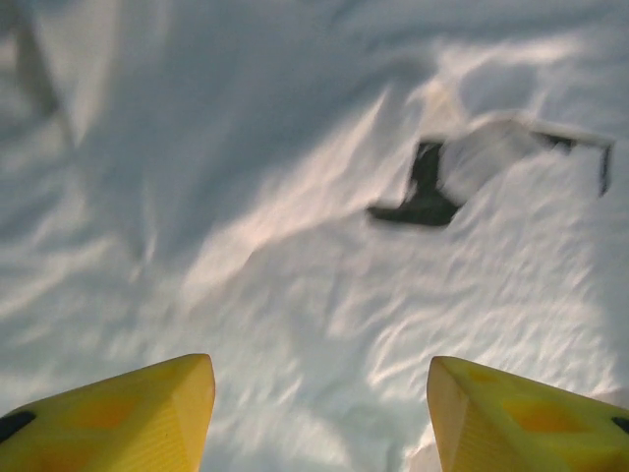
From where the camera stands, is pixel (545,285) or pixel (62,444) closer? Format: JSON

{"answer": "pixel (62,444)"}

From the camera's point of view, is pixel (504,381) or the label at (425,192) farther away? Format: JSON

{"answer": "label at (425,192)"}

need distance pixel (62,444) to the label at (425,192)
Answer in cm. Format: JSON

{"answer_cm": 23.5}

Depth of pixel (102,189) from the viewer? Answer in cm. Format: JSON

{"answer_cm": 18.6}

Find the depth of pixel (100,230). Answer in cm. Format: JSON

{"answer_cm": 18.8}

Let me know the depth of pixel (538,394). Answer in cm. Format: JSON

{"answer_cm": 7.0}

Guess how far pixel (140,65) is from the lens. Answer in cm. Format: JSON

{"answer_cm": 18.6}

